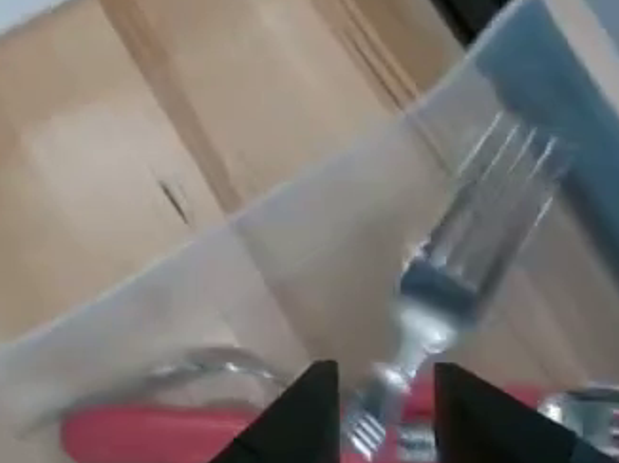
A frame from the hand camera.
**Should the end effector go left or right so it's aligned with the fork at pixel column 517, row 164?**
Right.

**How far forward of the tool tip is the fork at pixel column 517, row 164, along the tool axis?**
0.093 m.

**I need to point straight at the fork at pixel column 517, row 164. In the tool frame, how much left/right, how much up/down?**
Right: 0.045 m / up: 0.023 m.

